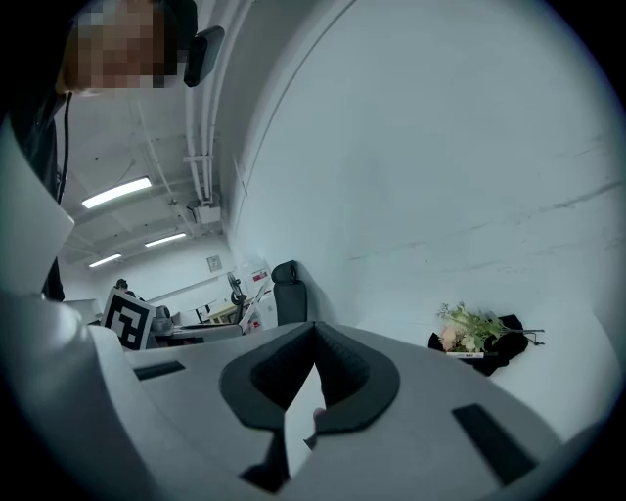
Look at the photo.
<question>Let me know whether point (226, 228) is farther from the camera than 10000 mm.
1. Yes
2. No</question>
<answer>2</answer>
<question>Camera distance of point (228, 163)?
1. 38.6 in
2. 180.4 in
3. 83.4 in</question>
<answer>3</answer>
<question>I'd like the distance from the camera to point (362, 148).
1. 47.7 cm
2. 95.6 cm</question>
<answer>1</answer>
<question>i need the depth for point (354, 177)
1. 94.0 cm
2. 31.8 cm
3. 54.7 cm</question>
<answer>3</answer>
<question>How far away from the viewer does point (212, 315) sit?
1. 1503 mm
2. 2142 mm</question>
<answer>2</answer>
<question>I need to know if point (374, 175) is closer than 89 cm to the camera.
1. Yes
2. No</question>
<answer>1</answer>
